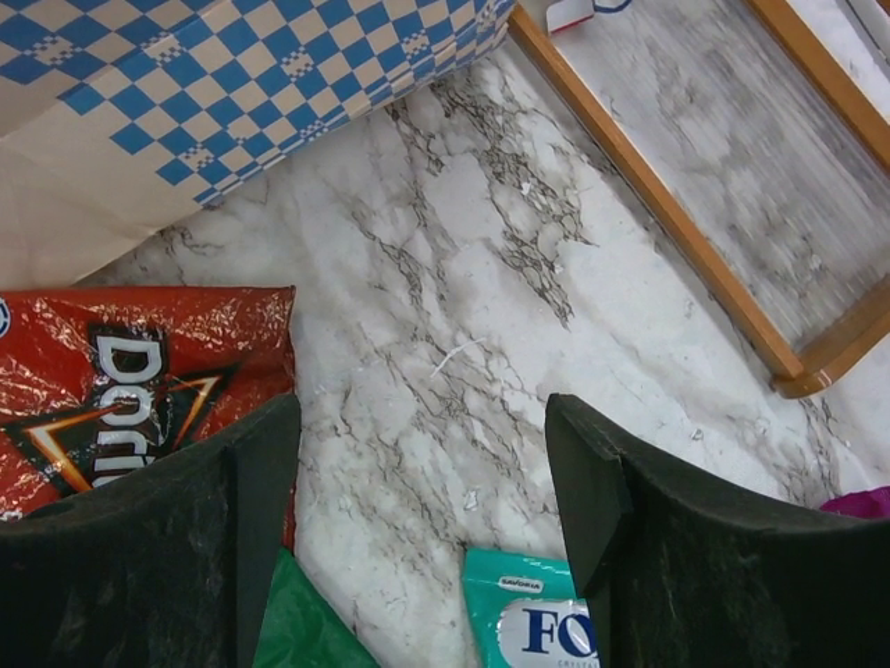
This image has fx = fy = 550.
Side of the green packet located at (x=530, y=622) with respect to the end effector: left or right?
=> right
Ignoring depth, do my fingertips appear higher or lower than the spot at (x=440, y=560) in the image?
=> higher
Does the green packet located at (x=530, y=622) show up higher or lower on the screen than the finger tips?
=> lower
